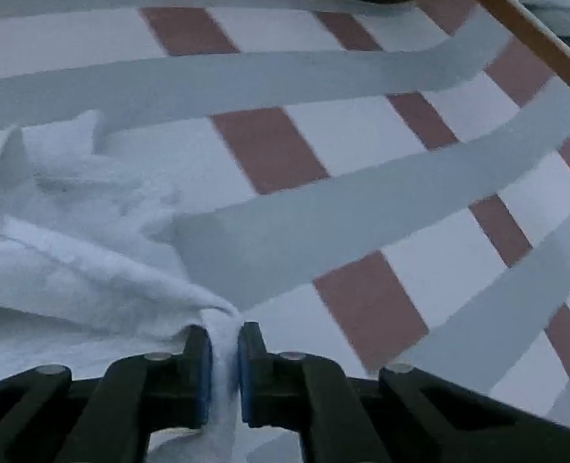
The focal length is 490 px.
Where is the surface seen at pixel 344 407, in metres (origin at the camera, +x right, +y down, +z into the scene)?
(0.011, 0.030, 0.079)

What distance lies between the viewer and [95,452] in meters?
0.06

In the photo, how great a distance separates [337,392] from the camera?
86 mm

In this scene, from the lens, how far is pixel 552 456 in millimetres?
60

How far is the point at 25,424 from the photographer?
0.07 metres

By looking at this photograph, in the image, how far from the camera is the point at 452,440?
0.07m

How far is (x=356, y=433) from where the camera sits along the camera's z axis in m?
0.07

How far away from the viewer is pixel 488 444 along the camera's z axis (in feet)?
0.21

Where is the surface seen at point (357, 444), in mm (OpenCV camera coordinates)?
(12, 32, 67)

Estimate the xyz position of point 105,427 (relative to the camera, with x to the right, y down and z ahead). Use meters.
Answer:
(-0.028, 0.031, 0.069)

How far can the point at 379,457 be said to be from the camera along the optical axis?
0.211 ft

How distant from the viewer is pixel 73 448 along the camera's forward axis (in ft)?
0.20
